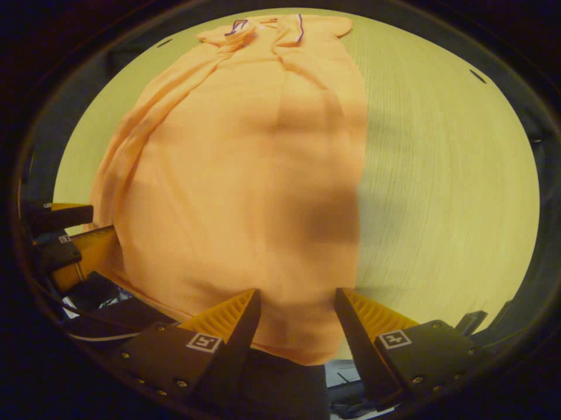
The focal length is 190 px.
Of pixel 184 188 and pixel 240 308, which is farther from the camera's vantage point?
pixel 184 188

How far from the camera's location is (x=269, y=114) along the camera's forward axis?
0.14 metres

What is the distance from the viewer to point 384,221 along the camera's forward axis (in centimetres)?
12.5

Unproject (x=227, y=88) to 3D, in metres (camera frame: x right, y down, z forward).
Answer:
(-0.056, -0.135, 0.142)

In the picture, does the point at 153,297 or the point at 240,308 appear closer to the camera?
the point at 240,308

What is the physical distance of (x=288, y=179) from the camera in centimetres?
13.3

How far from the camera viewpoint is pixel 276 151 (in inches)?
5.28

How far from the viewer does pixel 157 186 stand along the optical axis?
14.6 centimetres

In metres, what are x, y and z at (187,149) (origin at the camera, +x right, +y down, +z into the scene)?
(-0.083, -0.061, 0.144)

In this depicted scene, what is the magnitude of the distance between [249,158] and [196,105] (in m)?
0.09

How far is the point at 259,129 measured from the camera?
136mm

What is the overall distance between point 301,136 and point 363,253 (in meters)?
0.11

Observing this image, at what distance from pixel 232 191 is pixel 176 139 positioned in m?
0.09

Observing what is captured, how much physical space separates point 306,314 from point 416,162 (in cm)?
17.3

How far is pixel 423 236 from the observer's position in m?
0.12

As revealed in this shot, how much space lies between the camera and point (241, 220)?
0.14 m

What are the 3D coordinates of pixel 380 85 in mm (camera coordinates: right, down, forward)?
(98, -148, 130)

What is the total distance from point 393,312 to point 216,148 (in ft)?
0.62

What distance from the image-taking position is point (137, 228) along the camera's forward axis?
0.15m

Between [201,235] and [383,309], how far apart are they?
14.6 centimetres
